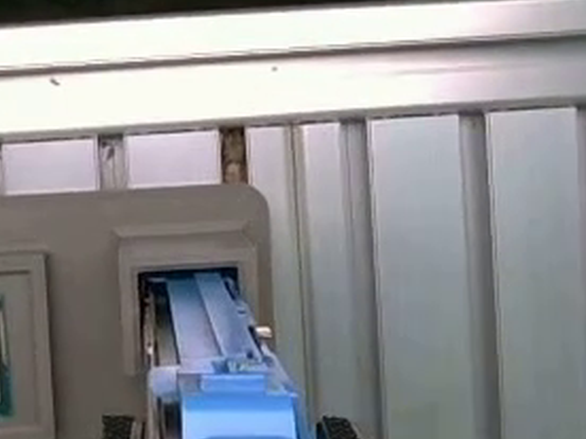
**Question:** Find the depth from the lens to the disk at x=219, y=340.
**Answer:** 176 millimeters

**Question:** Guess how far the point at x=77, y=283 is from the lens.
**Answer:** 263 millimeters

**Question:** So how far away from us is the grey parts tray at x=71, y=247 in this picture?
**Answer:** 262 millimeters

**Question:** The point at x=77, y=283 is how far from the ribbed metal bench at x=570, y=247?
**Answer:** 164 millimeters

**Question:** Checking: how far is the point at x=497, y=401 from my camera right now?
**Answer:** 300 millimeters

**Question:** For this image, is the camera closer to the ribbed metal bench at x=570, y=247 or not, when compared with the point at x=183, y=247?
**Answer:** no

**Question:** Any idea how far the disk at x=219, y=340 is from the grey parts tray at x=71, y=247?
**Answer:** 103 millimeters

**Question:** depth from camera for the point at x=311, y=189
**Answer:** 281 millimeters

